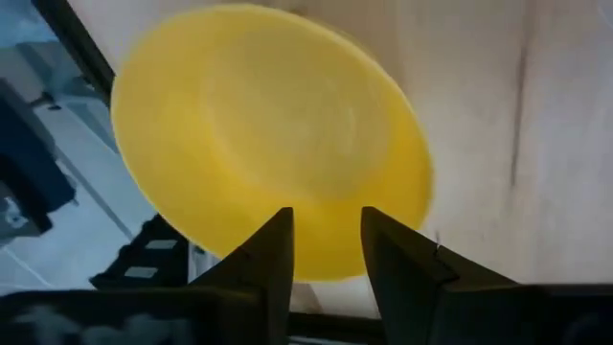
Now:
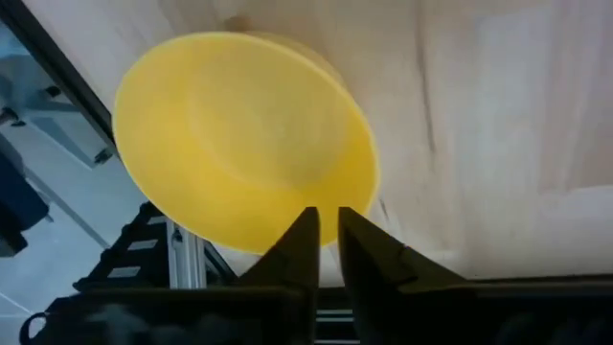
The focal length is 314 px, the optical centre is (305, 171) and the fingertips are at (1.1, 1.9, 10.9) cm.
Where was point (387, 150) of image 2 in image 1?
[454, 180]
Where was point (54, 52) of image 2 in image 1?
[79, 31]
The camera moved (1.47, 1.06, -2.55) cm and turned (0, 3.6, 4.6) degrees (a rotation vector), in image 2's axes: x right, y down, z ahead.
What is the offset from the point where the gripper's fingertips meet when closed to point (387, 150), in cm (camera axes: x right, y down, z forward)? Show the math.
Same point in image 1: (454, 180)
Lens distortion: small
Without the rotation = (454, 180) rotated by (0, -3.6, -4.6) degrees = (431, 169)
Parallax in x = 431 - 387 = 44 px
Pixels from centre = 431 - 305 = 126 px
Depth = (focal length * move right - pixels from centre * move ahead) / parallax = (314 * 1.47 - 126 * (-2.55)) / 44 = (461.58 - (-321.3)) / 44 = 782.88 / 44 = 17.8 cm
Right of the camera = (x - centre x) * depth / focal length = (387 - 305) * 17.8 / 314 = 4.6 cm
Down from the camera = (y - centre y) * depth / focal length = (150 - 171) * 17.8 / 314 = -1.2 cm
From the fingertips = (right, down, depth) - fingertips = (4.6, -1.2, 17.8) - (1.1, 1.9, 10.9) = (3.5, -3.1, 6.9) cm
Between the fingers? no
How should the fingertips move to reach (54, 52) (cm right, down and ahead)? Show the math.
Same point in image 1: (79, 31)
Lens distortion: small, but there's too little parallax to triangulate reliably
Estimated depth ≈ 16.9 cm
Right of the camera ≈ -13.7 cm
Down from the camera ≈ -6.5 cm
From the fingertips = (right, down, depth) - fingertips = (-13.7, -6.5, 16.9) - (1.1, 1.9, 10.9) = (-14.8, -8.4, 6.0) cm
Between the fingers? no
